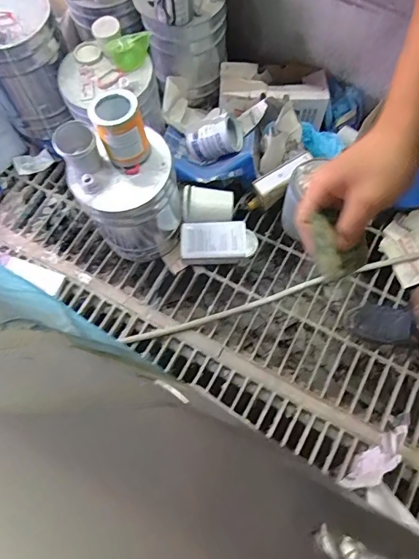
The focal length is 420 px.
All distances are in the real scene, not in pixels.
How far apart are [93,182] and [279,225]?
1.875ft

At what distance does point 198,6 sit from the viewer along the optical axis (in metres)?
1.128

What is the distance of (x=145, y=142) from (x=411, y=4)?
656 mm

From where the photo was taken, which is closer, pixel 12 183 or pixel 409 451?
pixel 409 451

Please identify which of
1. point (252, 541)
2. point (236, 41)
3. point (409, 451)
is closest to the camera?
point (252, 541)

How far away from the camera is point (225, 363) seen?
1136mm

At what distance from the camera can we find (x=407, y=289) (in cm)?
115.9

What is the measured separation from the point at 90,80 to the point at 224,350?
0.787m

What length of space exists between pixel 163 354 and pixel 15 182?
0.736m

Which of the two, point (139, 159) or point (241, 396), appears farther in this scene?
point (241, 396)

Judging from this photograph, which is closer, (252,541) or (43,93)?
(252,541)

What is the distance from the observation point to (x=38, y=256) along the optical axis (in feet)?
4.048

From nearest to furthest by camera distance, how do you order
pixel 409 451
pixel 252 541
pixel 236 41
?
pixel 252 541
pixel 409 451
pixel 236 41

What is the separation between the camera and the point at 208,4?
1090 mm

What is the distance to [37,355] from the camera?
0.811 feet

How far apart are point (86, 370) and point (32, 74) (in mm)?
1040

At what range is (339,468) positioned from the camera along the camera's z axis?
103.5 centimetres

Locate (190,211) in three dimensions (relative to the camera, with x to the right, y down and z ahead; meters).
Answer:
(-0.055, -0.195, 1.189)

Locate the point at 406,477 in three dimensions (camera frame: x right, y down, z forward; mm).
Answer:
(489, 491, 1030)

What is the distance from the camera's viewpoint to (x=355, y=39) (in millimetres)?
1151

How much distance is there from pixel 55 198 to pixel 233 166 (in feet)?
1.897

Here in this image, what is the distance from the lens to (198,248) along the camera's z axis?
3.815ft

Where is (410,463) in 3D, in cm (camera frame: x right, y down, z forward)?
(50.3, 46.0, 104.0)
